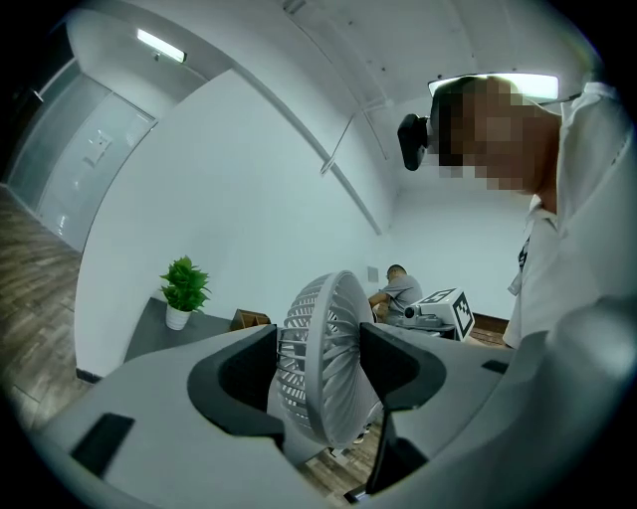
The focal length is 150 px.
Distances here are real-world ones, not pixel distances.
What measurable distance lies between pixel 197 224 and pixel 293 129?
920 millimetres

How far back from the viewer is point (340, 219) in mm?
1411

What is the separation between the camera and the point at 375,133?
157.6 centimetres

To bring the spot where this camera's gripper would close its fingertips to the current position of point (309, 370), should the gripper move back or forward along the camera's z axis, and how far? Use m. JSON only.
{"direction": "back", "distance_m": 0.051}

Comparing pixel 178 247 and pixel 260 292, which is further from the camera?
pixel 260 292

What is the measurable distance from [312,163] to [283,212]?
486mm

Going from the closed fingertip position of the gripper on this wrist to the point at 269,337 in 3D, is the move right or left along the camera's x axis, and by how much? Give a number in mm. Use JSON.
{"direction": "left", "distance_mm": 35}

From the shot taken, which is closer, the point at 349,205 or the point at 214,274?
the point at 214,274

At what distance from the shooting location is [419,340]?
5.6 centimetres

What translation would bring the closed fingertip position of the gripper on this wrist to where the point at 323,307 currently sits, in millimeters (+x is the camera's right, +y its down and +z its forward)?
(-5, -24, -32)

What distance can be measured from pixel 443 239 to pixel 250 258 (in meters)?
2.20

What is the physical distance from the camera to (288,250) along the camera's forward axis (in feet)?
3.44

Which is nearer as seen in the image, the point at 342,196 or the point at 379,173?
the point at 342,196

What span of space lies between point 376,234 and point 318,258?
1123 mm

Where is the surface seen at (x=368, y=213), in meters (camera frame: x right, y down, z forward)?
(0.595, -0.470, 1.664)

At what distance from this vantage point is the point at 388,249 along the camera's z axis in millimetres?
2039

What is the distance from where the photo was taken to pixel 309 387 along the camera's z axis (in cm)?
5.4

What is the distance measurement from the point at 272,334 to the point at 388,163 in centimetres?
253.0

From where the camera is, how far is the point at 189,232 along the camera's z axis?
2.016 ft

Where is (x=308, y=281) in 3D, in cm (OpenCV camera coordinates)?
(-7.8, 23.2, 121.0)

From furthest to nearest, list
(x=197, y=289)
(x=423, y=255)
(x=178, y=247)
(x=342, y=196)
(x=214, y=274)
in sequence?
(x=423, y=255) > (x=342, y=196) > (x=214, y=274) > (x=178, y=247) > (x=197, y=289)

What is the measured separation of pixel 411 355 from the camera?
0.156 ft

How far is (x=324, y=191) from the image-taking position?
1.22 meters

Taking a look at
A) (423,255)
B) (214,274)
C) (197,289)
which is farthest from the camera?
(423,255)

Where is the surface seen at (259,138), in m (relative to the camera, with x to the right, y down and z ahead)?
(-0.365, -0.721, 0.771)

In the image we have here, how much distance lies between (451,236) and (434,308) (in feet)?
6.96

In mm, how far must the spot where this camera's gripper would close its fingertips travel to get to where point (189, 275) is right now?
603
